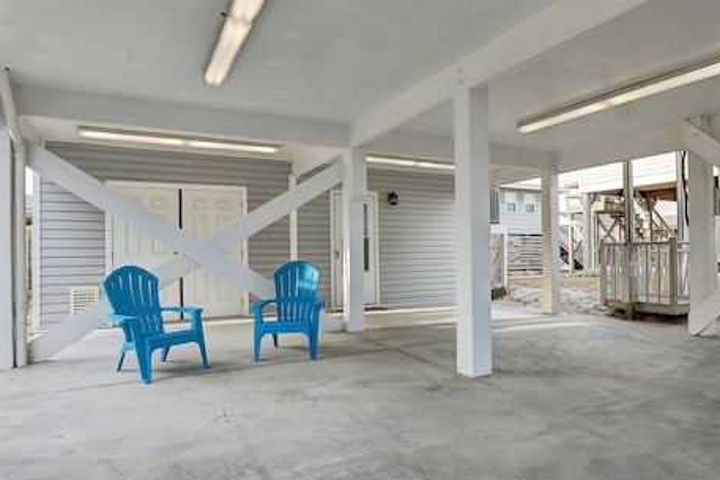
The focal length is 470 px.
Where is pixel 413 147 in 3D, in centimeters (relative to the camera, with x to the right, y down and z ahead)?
(77, -131, 668)

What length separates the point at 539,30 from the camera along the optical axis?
324 cm

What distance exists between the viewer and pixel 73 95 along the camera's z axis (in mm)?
5086

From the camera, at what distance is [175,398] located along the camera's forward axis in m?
3.52

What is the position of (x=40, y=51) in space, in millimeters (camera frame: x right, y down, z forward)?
(-2588, -1535, 4050)

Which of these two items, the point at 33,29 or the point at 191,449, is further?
the point at 33,29

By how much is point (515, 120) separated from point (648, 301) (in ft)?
11.9

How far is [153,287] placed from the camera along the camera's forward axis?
4786 millimetres

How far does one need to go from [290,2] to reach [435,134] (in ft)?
12.6

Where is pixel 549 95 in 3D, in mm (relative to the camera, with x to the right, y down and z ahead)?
(1997, -1524, 4912)

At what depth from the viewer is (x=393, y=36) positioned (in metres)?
3.68

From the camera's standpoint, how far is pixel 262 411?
10.4 feet

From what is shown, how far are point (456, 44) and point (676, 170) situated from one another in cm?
972

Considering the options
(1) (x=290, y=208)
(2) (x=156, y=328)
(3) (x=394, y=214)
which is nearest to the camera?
(2) (x=156, y=328)

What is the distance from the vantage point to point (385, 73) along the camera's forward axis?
175 inches

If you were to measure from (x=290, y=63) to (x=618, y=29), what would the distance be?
2.64 meters

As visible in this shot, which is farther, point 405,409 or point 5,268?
point 5,268

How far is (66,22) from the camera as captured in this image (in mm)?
3555

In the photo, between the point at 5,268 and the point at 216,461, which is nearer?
the point at 216,461

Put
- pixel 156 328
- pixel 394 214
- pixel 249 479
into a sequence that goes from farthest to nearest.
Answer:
1. pixel 394 214
2. pixel 156 328
3. pixel 249 479

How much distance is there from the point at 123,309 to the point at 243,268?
67.4 inches

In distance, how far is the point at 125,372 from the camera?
4424mm

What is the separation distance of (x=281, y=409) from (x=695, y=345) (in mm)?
4566
